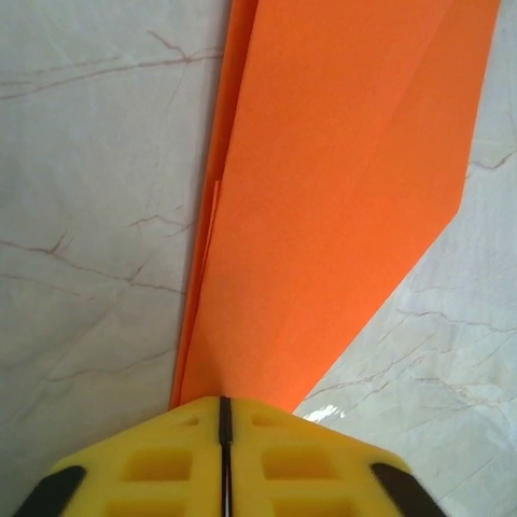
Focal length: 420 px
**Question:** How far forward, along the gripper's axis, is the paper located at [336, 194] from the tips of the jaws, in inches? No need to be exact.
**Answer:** 1 inch.

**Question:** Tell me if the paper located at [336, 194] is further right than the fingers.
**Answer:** Yes.

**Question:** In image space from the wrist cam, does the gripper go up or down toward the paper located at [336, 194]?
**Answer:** Up.

